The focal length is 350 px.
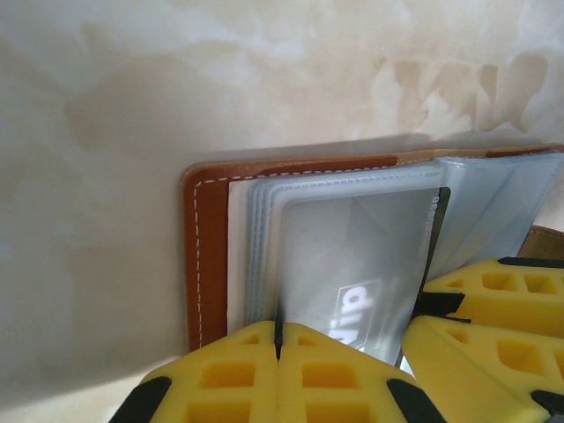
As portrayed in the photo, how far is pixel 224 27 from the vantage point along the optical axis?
0.209ft

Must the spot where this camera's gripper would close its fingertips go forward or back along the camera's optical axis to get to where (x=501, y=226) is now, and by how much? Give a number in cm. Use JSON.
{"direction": "forward", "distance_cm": 4.5}

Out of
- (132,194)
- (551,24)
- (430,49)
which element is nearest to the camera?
(132,194)

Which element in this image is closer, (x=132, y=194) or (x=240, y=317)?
(x=132, y=194)

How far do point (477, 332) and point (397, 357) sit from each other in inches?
1.41

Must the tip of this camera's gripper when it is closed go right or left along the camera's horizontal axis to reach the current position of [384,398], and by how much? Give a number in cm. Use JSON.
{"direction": "right", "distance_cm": 1.7}

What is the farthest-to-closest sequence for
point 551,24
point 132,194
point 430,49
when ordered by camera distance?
point 551,24, point 430,49, point 132,194

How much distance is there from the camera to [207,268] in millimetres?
81

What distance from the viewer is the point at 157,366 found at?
0.090 m

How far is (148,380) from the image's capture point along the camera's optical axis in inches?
2.51

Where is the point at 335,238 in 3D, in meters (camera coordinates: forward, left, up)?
(0.092, -0.016, -0.006)

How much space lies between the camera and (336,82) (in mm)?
81

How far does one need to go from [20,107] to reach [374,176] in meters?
0.077

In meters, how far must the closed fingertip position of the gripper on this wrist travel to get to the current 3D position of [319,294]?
0.017

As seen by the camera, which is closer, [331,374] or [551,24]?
[331,374]

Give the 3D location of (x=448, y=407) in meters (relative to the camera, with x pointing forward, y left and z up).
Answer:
(0.098, -0.049, -0.055)

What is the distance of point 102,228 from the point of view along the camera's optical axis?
6.8cm

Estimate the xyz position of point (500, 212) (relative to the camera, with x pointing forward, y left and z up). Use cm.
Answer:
(13.4, -8.7, 0.1)

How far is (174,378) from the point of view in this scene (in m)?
0.063

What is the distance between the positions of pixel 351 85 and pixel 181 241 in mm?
54

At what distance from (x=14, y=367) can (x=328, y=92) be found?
0.295ft

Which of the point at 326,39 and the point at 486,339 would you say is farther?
the point at 486,339

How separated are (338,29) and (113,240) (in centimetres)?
6.6

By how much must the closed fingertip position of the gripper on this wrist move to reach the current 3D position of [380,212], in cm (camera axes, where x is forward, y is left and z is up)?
(0.2, -2.8, 3.5)

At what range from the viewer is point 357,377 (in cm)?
6.7

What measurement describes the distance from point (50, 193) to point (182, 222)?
2.5 cm

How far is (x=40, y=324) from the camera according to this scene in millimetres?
70
